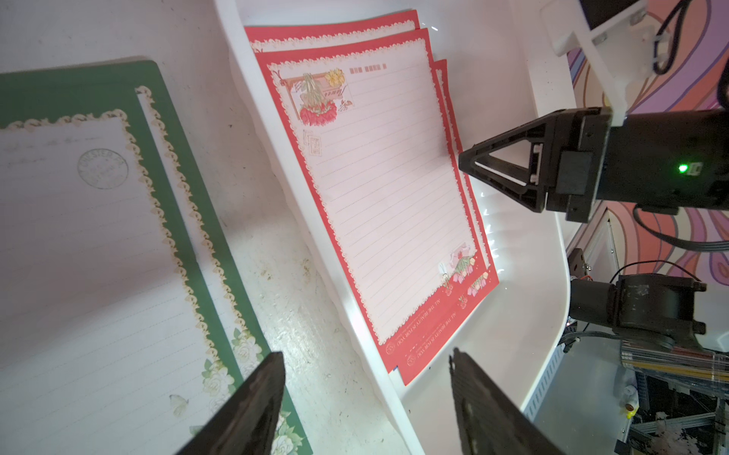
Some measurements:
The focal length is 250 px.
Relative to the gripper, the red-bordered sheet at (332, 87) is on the left.
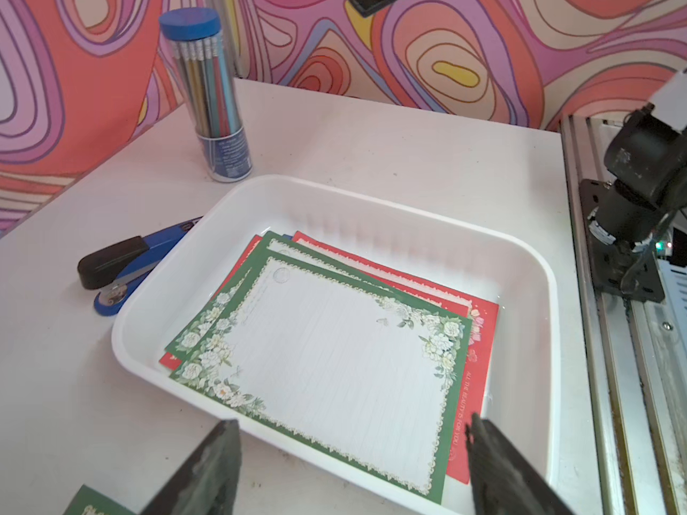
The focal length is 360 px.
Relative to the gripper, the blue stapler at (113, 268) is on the left.
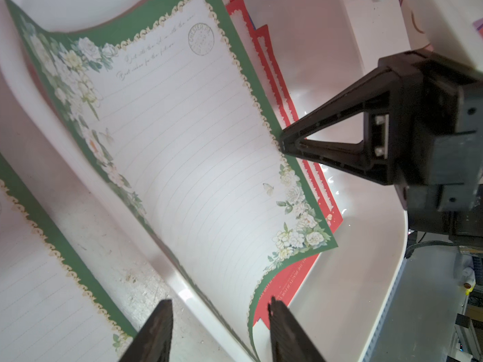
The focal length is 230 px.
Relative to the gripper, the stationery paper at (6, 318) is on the left.
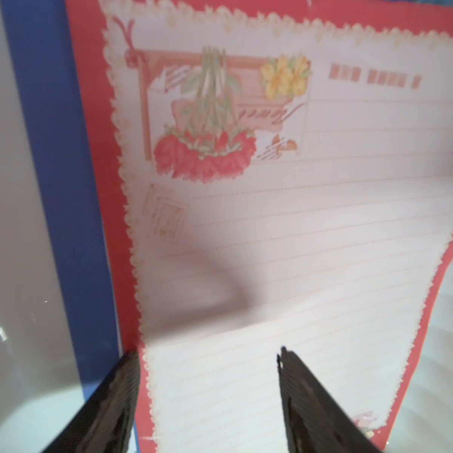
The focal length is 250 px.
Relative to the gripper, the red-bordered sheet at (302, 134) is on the right.
